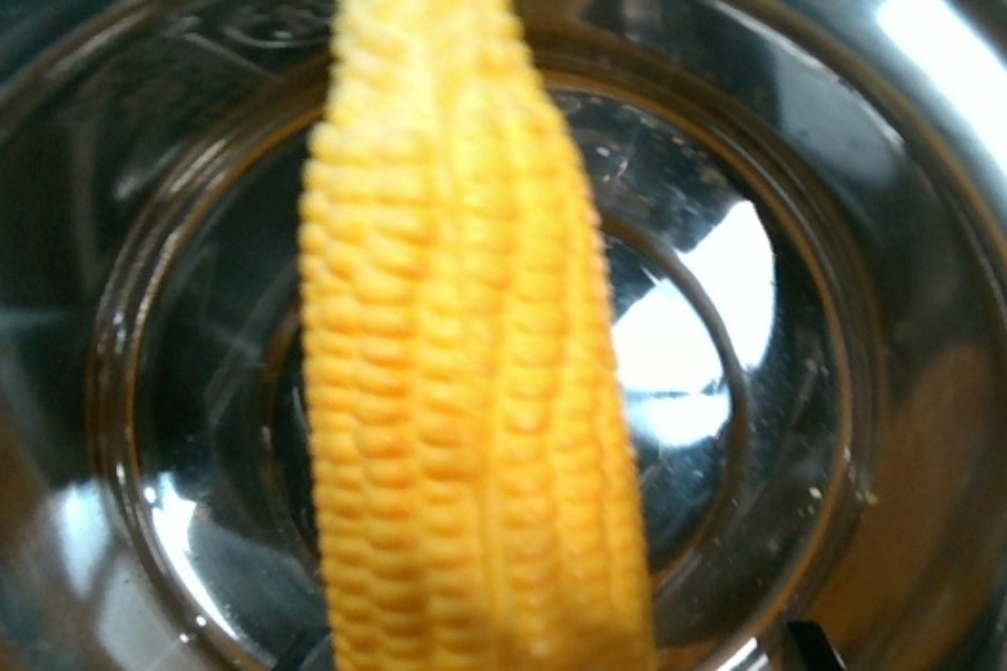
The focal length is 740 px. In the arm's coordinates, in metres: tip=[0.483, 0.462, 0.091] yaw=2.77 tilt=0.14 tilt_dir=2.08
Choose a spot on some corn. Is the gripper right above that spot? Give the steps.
Corn: at (480, 478)
Going straight down, the gripper lands at: (567, 633)
Gap right in the image ≈ -0.014 m
Gap up in the image ≈ 0.052 m
Image right, in the arm's axes = (cos(yaw), sin(yaw)) = (cos(2.77), sin(2.77)) = (-0.932, 0.363)
Image up, in the arm's axes = (-sin(yaw), cos(yaw)) = (-0.363, -0.932)
Move = gap right * image right + gap up * image up = -0.014 * (-0.932, 0.363) + 0.052 * (-0.363, -0.932) = (-0.006, -0.054) m
New position = tip + move = (0.483, 0.462) + (-0.006, -0.054) = (0.477, 0.408) m
Length of the move = sqrt((-0.006)^2 + (-0.054)^2) = 0.054 m
Lined up (within 0.02 m)? 0.054 >= 0.02, so no
